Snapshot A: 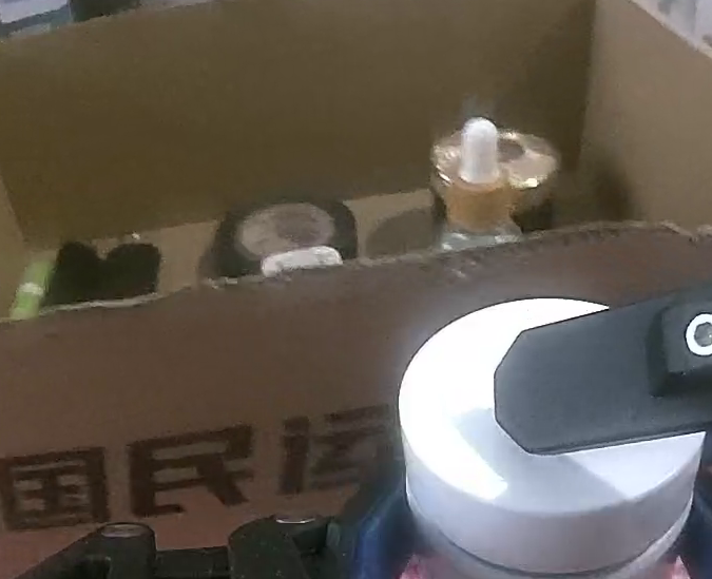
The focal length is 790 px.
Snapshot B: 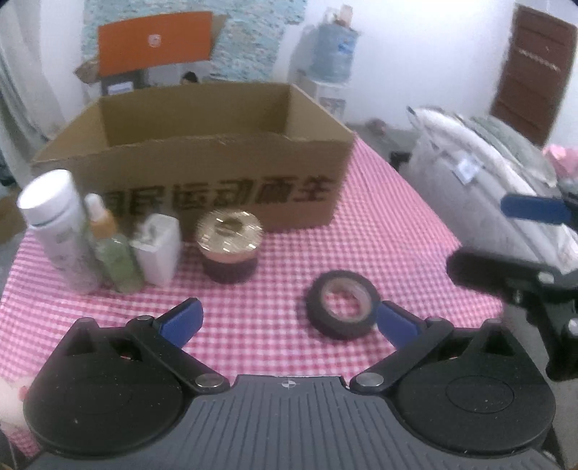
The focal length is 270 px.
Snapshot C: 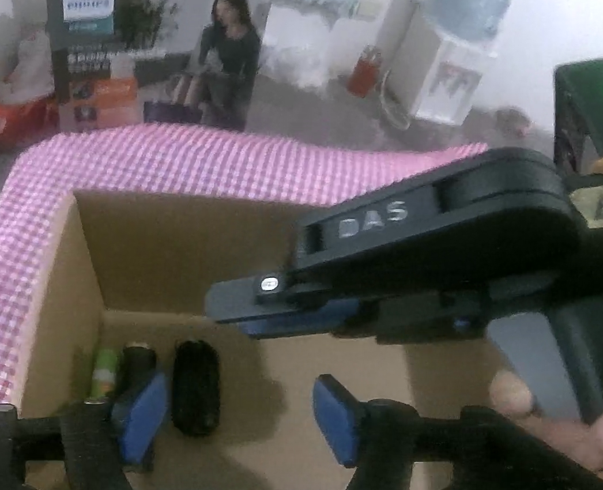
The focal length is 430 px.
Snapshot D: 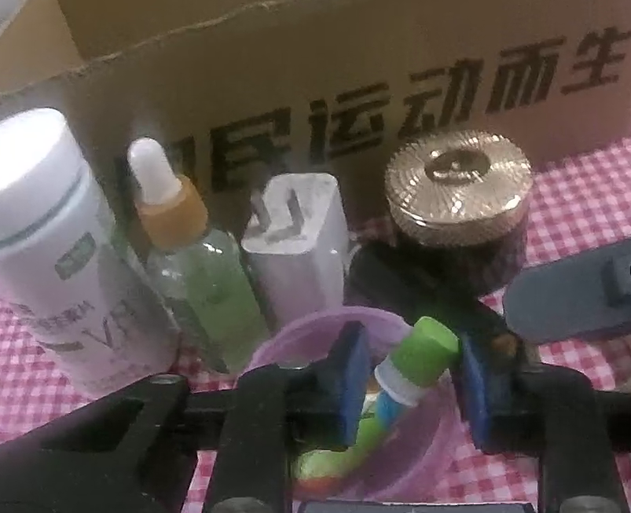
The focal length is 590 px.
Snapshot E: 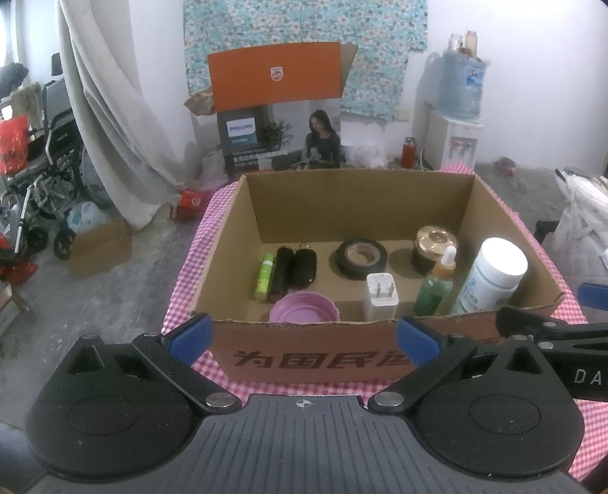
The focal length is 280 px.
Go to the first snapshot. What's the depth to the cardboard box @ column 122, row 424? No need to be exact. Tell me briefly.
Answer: It's about 184mm away.
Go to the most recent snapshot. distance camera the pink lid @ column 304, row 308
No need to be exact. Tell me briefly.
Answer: Estimated at 305mm.
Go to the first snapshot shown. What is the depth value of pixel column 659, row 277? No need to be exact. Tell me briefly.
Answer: About 180mm from the camera.
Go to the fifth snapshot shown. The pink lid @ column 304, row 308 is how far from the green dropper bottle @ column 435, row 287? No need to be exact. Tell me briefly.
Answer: Around 139mm, point to point.
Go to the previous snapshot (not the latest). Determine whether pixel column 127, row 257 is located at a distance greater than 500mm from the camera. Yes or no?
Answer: no
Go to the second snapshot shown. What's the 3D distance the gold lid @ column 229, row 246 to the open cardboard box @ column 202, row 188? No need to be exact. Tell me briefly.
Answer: I get 59mm.
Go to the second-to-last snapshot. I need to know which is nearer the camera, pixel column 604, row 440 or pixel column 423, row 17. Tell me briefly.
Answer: Pixel column 604, row 440 is closest.
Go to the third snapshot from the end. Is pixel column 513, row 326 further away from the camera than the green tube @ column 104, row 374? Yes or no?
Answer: no
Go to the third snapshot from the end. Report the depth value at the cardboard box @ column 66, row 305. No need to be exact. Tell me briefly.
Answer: It's roughly 193mm from the lens.
